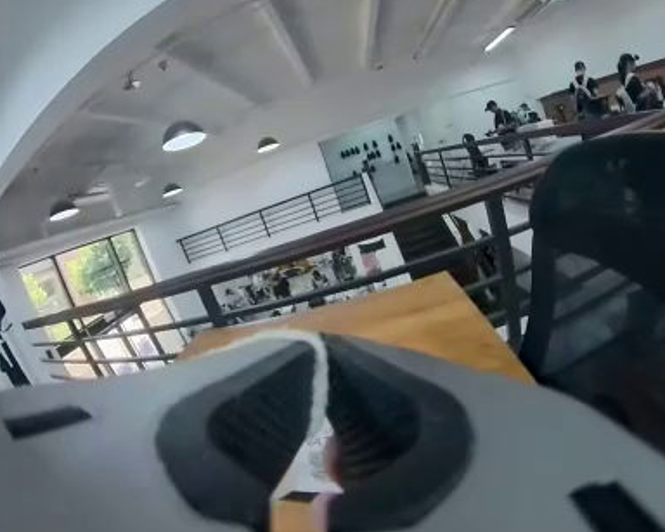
Give me the range from the camera to the point at 151,80. No need to be exact. -> 2.8 m, roughly.
Is the point at 347,90 in excess of 3.3 m from the lens? Yes or no? -> Yes
Is it the point at 496,18 or the point at 298,168 that's farther from the camera? -> I'd go with the point at 298,168.
what depth is the point at 271,231 at
No need to be exact. -> Roughly 6.8 m.
